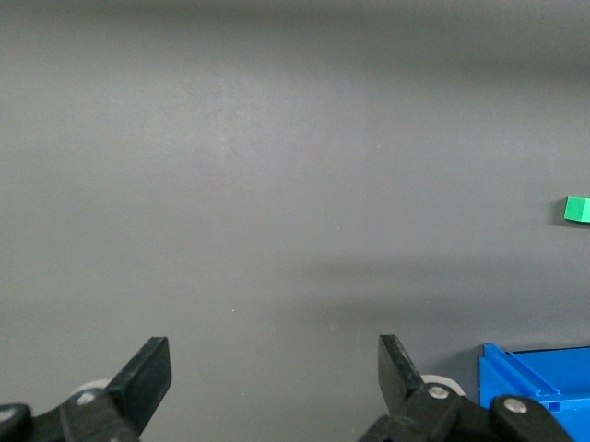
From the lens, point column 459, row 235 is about 21.8 inches away.
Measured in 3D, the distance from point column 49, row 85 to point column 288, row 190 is 15.1 inches.
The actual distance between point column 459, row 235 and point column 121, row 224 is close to 20.7 inches.
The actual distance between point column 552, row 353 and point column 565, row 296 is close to 3.7 inches.
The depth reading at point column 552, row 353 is 22.6 inches.
